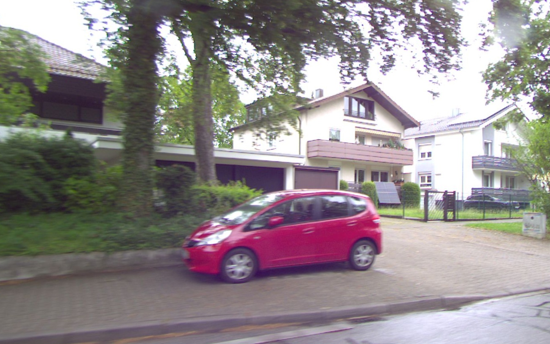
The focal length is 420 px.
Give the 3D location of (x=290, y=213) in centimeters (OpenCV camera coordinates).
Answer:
(33, 84, 879)

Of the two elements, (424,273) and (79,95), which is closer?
(424,273)

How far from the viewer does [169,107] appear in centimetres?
1243

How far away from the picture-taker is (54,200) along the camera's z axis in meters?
9.92

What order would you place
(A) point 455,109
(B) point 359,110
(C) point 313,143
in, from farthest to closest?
1. (A) point 455,109
2. (B) point 359,110
3. (C) point 313,143

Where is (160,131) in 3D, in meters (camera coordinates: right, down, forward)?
(-3.37, -1.13, 12.97)

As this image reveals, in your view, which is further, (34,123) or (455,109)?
(455,109)

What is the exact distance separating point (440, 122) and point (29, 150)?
37723 millimetres

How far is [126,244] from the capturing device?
826cm

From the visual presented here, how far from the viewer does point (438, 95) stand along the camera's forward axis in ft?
31.0

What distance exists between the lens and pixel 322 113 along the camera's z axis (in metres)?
31.3

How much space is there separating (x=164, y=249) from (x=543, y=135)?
18433mm

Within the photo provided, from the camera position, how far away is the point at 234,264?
701cm

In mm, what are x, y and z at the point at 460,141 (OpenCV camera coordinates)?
(16888, -2721, 36648)

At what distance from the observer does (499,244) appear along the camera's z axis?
11537 millimetres

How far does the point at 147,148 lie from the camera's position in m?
9.41

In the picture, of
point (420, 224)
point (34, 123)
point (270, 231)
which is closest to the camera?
point (270, 231)

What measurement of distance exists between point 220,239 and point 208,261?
1.29ft

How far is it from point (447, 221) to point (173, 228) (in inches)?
489

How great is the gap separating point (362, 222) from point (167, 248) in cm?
395

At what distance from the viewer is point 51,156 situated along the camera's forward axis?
32.2 ft

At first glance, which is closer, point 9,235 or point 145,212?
point 9,235

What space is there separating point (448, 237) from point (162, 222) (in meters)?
8.40
